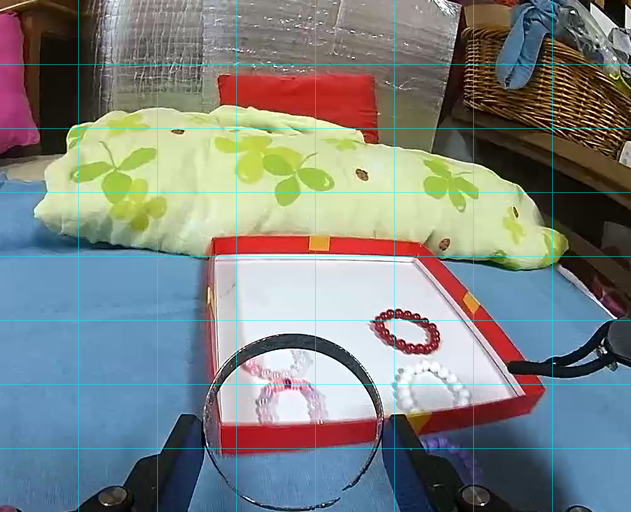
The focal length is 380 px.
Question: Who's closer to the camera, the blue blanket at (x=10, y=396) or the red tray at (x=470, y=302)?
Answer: blue blanket

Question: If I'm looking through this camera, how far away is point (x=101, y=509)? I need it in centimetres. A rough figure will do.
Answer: 6

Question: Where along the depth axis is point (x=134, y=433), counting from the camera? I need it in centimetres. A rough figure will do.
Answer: 21

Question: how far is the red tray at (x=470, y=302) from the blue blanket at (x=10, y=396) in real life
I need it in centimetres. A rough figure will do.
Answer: 44

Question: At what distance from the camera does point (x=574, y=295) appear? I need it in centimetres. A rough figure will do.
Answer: 55

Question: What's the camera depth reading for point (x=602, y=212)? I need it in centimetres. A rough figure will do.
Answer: 83

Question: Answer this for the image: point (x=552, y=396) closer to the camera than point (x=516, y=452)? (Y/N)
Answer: N

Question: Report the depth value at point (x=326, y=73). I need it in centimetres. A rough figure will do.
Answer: 98

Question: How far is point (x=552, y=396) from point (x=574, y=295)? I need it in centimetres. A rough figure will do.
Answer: 33

